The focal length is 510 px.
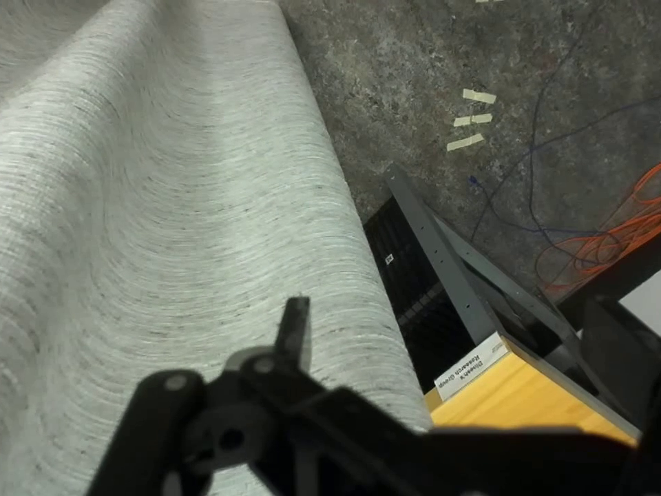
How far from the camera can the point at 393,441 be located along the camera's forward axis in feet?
0.278

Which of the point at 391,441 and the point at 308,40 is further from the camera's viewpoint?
the point at 308,40

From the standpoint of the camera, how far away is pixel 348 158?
4.817 feet

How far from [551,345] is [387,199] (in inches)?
32.82

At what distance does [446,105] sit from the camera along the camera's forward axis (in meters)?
1.424

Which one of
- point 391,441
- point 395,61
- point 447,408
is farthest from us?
point 395,61

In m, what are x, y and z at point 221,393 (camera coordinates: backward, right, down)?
(-0.114, -0.024, 0.033)

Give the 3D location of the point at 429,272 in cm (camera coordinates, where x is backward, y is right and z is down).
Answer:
(-124.9, 24.8, 6.1)

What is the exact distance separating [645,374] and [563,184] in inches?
66.03

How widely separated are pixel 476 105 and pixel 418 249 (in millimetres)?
468

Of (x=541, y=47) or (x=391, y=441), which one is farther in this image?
(x=541, y=47)

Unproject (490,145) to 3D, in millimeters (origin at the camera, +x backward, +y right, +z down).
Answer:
(-1515, 485, -310)

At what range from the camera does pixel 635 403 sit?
0.128 m

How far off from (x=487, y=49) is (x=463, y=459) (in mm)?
1445

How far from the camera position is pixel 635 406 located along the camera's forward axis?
12.8 cm

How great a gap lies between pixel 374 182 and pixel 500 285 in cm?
50.5

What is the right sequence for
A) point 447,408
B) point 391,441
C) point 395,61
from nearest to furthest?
point 391,441 → point 447,408 → point 395,61

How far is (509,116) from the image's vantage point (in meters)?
1.469

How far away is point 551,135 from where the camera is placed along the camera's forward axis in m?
1.526

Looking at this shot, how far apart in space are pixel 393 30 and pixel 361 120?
0.244 m

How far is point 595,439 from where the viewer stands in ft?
0.303

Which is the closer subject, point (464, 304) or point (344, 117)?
point (464, 304)

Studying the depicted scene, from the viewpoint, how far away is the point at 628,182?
1664mm
